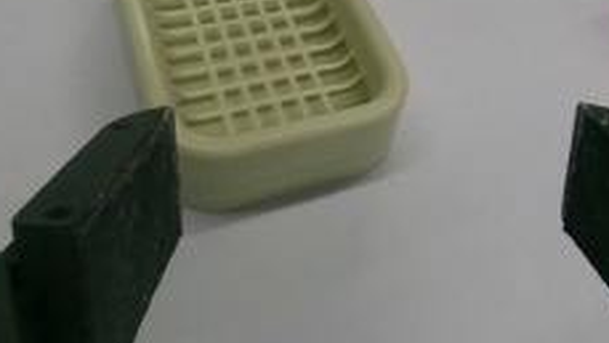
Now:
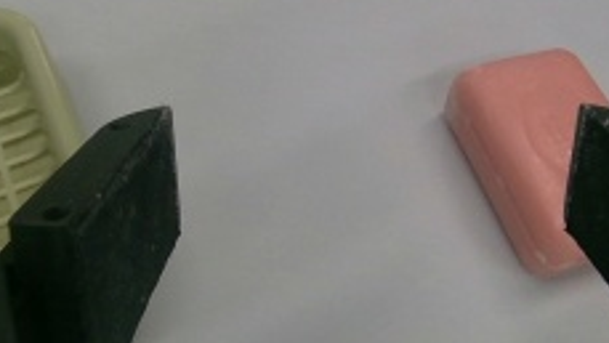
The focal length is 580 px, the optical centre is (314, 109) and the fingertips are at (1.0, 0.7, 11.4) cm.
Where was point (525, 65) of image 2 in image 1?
out of view
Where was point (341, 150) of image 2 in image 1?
[548, 56]
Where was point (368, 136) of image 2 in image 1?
[569, 50]
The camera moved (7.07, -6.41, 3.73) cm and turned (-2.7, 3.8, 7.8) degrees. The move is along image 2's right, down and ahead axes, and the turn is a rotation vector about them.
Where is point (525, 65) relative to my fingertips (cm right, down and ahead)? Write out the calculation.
In image 1: out of view, so can't triangulate
Estimated depth ~ 21.9 cm
Right of the camera = (x - centre x) * depth / focal length = (525 - 314) * 21.9 / 580 = 8.0 cm
Down from the camera = (y - centre y) * depth / focal length = (65 - 109) * 21.9 / 580 = -1.7 cm
Offset = (right, down, depth) - fingertips = (8.0, -1.7, 21.9) - (1.0, 0.7, 11.4) = (7.0, -2.4, 10.5) cm
Would closing now pinch that exact spot? no
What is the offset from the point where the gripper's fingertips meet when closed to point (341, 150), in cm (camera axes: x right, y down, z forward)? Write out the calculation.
In image 1: (548, 56)
Lens distortion: small
With the camera's turn undone = (548, 56) rotated by (2.7, -3.8, -7.8) degrees = (495, 2)
Disparity in x = 495 - 341 = 154 px
Pixels from centre = 495 - 314 = 181 px
Depth = (focal length * move right - pixels from centre * move ahead) / disparity = (580 * 7.07 - 181 * 3.73) / 154 = (4100.6 - 675.13) / 154 = 3425.47 / 154 = 22.2 cm
Right of the camera = (x - centre x) * depth / focal length = (341 - 314) * 22.2 / 580 = 1.0 cm
Down from the camera = (y - centre y) * depth / focal length = (150 - 109) * 22.2 / 580 = 1.6 cm
Offset = (right, down, depth) - fingertips = (1.0, 1.6, 22.2) - (1.0, 0.7, 11.4) = (0.0, 0.9, 10.8) cm
Would closing now pinch that exact spot? no
